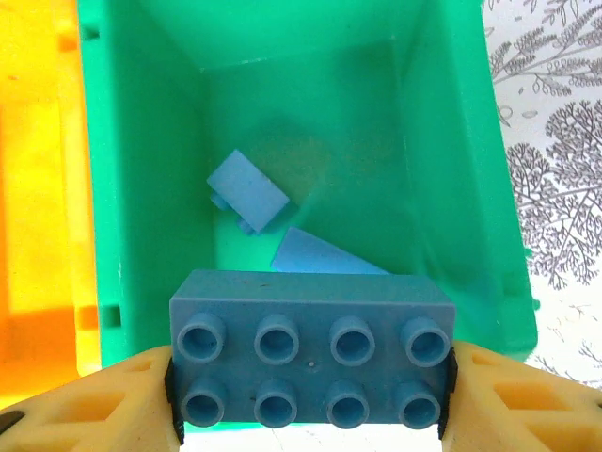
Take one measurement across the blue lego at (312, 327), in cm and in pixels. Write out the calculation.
Physical size ≈ 3.3 cm
Opposite edges: (311, 421), (313, 274)
Size in the image = sqrt((313 - 311)^2 + (421 - 274)^2) = 147 px
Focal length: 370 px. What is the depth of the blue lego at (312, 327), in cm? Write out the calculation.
Distance = focal length * physical size / size in the image = 370 * 3.3 / 147 = 8.3 cm
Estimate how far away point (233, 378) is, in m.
0.08
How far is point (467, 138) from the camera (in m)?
0.10
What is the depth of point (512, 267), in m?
0.10
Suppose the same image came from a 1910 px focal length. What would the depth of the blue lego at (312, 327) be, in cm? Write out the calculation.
Distance = focal length * physical size / size in the image = 1910 * 3.3 / 147 = 42.9 cm
